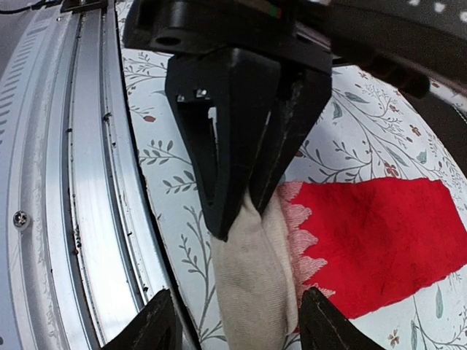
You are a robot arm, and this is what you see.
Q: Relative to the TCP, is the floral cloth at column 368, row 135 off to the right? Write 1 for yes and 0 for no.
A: 1
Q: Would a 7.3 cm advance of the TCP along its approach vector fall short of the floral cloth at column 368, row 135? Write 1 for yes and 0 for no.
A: 1
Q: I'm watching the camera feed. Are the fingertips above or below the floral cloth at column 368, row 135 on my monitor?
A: below
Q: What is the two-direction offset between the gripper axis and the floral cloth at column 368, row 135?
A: right by 11.9 cm; up by 3.3 cm
